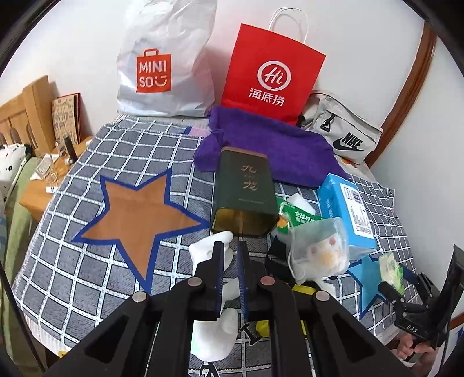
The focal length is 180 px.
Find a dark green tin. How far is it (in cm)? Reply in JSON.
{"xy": [246, 191], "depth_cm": 22.0}
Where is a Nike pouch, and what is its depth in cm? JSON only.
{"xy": [342, 130], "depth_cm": 44.4}
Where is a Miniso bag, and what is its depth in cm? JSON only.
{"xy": [162, 63], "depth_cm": 25.9}
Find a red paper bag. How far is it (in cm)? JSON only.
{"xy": [269, 75], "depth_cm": 35.7}
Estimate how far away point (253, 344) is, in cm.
16.1
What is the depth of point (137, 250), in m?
0.200
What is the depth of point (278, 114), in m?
0.445
